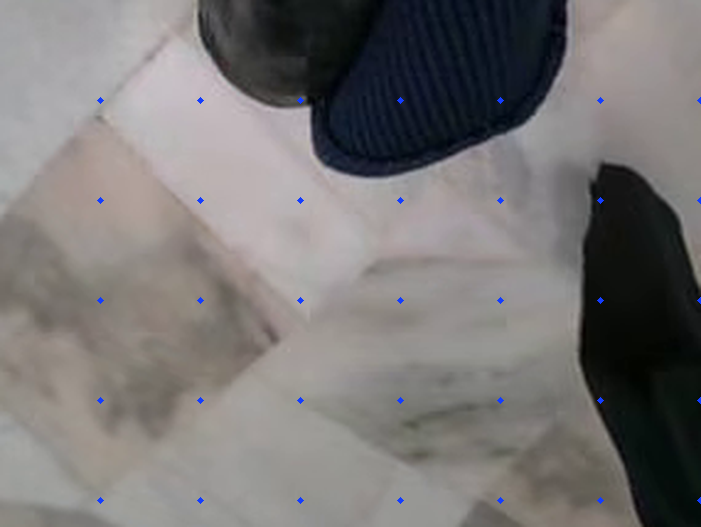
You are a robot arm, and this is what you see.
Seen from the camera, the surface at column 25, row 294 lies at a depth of 99.0 centimetres.
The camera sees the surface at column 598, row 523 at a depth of 123.0 centimetres.
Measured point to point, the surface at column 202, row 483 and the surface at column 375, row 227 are 40.5 centimetres apart.
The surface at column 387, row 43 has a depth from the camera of 7.0 centimetres.
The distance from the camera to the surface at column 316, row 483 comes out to 117.0 centimetres.
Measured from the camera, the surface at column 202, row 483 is 116.4 centimetres away.
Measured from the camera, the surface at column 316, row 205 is 93.6 centimetres away.
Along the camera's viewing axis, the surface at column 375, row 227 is 95.3 centimetres out.
